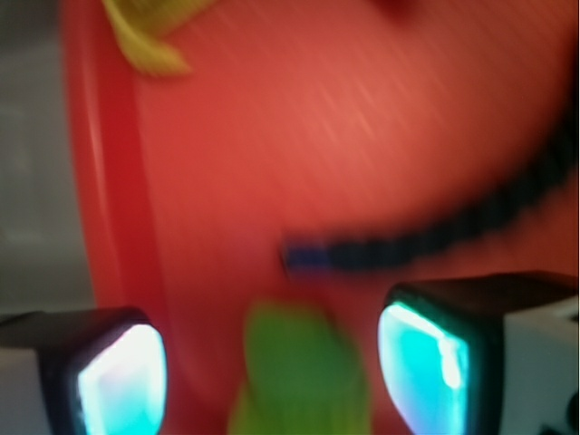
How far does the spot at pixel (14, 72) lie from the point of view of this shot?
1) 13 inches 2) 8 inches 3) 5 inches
3
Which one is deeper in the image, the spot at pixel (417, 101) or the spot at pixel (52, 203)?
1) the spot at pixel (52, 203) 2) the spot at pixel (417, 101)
1
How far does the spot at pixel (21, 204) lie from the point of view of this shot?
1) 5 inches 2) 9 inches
1
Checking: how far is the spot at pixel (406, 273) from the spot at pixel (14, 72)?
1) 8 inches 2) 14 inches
1
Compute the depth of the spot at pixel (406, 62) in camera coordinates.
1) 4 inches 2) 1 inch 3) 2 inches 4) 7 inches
1
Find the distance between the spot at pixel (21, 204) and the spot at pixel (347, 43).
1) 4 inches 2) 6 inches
2
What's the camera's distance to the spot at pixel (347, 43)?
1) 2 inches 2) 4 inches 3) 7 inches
2
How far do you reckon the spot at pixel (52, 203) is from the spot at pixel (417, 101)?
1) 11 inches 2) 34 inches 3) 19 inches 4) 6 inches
4
